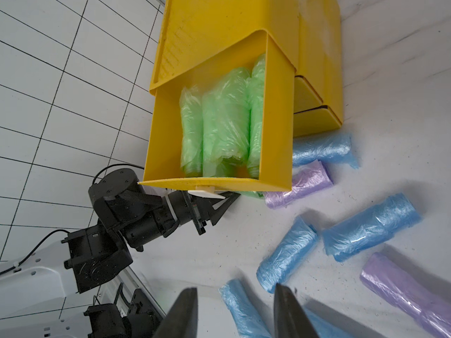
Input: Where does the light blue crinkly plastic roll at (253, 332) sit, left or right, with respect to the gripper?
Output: Right
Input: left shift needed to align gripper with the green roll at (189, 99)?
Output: Yes
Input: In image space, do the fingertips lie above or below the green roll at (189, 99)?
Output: Below
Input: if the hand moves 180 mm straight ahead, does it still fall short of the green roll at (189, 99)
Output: Yes
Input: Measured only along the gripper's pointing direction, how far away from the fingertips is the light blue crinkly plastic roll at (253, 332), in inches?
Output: 5.7 in
